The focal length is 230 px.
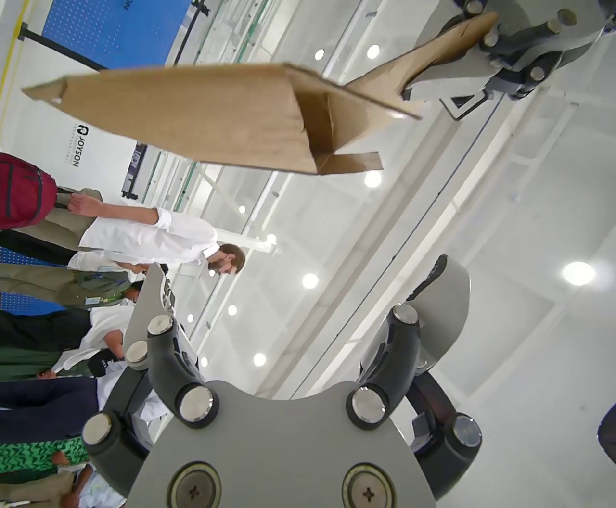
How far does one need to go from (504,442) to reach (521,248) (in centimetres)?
278.4

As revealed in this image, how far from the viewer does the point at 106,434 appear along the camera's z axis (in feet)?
0.20

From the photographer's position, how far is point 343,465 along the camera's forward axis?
4.8 centimetres

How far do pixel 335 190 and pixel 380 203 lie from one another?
0.77m

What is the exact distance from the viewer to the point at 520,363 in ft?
9.49

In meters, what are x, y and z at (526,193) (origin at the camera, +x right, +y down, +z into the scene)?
(3.124, -0.704, 2.821)

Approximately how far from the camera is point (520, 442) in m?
2.77

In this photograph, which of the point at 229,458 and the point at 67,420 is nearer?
the point at 229,458

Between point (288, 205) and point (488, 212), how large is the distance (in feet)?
10.19

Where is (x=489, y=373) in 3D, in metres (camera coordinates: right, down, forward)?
(2.873, 1.862, 3.119)

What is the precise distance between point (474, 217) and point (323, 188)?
2326mm

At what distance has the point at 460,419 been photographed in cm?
6.6

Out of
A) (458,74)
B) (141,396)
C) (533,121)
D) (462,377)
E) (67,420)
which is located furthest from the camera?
(462,377)

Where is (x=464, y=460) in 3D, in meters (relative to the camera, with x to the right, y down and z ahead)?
(0.048, 0.060, 0.058)

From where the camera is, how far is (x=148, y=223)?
46.12 inches

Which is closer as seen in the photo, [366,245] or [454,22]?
[454,22]

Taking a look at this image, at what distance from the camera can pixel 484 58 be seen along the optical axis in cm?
11.6

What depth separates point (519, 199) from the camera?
2876 millimetres

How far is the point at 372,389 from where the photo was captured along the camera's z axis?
61mm

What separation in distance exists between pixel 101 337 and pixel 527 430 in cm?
515.3

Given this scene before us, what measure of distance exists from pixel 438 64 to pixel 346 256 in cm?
367.2

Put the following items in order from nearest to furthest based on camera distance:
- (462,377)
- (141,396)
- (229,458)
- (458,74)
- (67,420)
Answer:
(229,458)
(141,396)
(458,74)
(67,420)
(462,377)

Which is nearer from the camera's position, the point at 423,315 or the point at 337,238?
the point at 423,315
